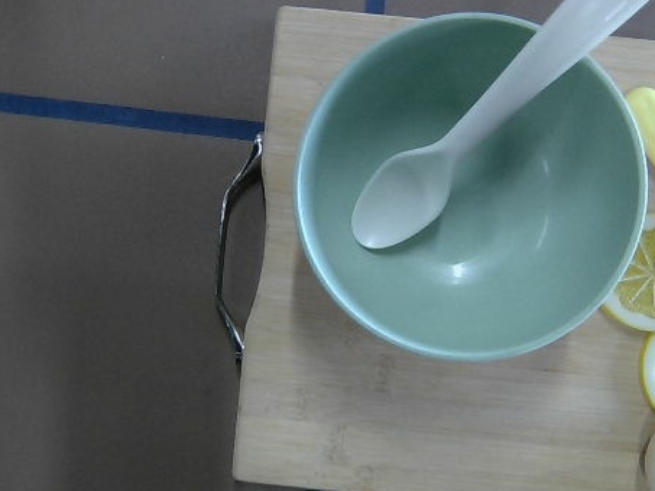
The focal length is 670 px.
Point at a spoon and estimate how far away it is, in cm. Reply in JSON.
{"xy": [405, 197], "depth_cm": 30.0}
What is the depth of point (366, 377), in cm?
33.8
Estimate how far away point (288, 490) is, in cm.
35.2
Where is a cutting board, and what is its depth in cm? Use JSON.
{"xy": [540, 432], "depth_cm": 33.8}
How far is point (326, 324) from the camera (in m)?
0.34
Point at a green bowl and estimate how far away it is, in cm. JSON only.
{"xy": [534, 240], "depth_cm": 30.0}
